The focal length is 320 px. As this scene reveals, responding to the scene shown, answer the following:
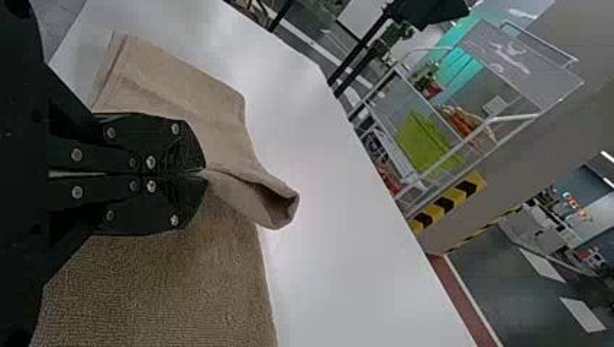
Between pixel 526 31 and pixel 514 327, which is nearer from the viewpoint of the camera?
pixel 526 31

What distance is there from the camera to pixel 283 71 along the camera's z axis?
2.535ft

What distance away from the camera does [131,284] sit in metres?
0.213

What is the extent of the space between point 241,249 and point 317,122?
44.2 cm

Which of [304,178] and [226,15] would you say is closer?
[304,178]

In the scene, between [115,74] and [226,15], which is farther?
[226,15]

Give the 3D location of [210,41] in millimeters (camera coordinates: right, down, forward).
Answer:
(-196, -254, 605)

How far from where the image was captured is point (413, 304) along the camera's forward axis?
43.7 centimetres

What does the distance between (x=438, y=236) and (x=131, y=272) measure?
2647 mm

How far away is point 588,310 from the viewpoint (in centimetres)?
599.5

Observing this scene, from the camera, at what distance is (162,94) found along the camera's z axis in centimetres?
35.1

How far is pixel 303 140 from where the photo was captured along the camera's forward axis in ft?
1.866

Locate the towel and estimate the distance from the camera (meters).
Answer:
(167,282), 0.230 meters

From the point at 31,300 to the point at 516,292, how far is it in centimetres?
477.2

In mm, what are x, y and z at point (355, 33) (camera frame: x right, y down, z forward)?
(1240, -3932, 8897)

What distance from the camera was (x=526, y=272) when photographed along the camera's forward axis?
193.13 inches

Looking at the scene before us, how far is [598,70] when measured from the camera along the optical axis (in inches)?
69.77

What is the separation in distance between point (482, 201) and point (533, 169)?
394 millimetres
